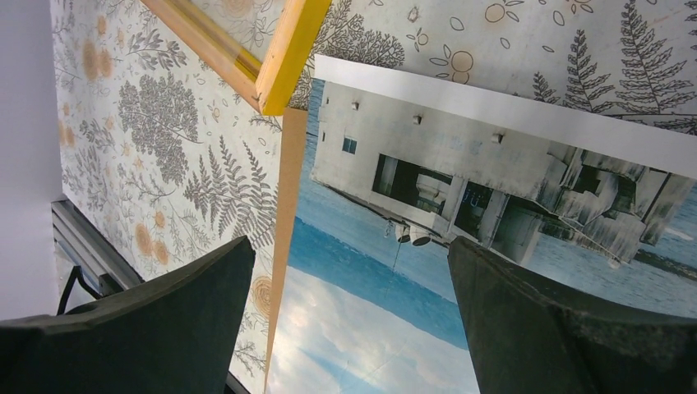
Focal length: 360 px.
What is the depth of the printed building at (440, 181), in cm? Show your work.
True span ≈ 17.2 cm
Edge pixels: (317, 149), (658, 238)
Span in pixels = √((658 − 317)² + (238 − 149)²) = 352 px
Depth = focal length × true span ÷ span in pixels = 360 × 17.2 ÷ 352 = 17.6 cm
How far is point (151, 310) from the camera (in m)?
0.08
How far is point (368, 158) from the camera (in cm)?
20.5
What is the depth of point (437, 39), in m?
0.18
